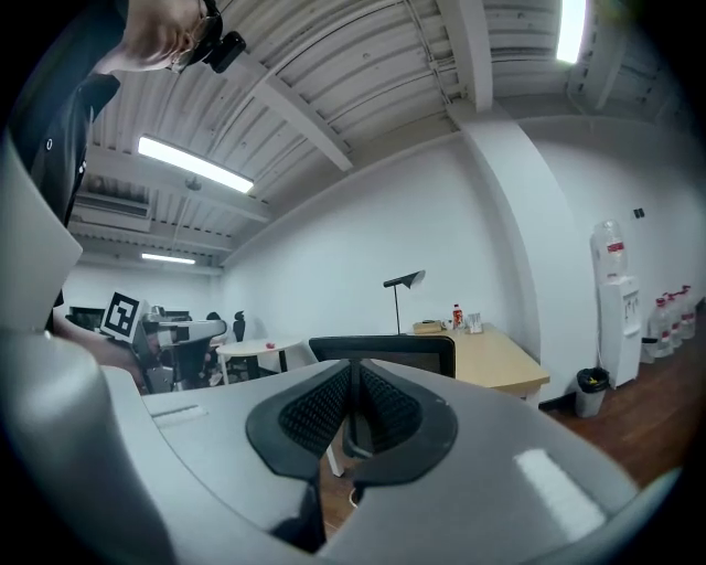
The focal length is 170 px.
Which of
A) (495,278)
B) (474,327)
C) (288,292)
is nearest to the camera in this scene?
(474,327)

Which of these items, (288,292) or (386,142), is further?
(288,292)

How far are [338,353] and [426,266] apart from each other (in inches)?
50.93

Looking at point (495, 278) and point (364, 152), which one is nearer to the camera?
point (495, 278)

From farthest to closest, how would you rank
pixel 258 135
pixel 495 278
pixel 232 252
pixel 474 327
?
pixel 232 252 > pixel 258 135 > pixel 495 278 > pixel 474 327

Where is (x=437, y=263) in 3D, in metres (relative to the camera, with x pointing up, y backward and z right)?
(0.134, -1.476, 0.766)

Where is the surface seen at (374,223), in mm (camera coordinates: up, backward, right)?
(609, -1824, 209)

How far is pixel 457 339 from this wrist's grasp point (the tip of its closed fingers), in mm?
1172

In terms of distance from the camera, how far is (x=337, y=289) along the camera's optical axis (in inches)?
79.63

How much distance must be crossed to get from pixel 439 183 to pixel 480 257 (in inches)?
33.42

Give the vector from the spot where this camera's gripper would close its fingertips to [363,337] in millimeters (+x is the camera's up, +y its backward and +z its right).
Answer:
(-121, -363, 29)

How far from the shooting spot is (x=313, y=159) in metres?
2.011

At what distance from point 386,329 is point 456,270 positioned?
2.936 ft

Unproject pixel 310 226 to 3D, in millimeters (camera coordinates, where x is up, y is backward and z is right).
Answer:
(737, -2323, -661)

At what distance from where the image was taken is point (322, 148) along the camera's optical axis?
1.555m

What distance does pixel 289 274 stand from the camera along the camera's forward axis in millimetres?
2488

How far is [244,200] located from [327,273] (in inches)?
77.83

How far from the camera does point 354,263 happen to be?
1.921 meters

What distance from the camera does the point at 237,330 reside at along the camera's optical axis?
2.643 meters

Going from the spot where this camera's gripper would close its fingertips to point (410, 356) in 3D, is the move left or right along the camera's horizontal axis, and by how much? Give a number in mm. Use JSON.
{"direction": "right", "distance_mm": 153}

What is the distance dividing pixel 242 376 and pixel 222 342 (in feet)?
2.801

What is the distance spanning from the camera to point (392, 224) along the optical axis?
1.720 meters

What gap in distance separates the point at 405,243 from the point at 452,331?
3.086 feet

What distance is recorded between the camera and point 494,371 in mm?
458

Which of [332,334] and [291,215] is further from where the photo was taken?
[291,215]

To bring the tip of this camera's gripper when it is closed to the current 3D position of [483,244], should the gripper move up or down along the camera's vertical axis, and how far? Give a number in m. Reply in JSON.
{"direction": "up", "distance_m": 0.348}

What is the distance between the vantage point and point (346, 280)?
77.17 inches
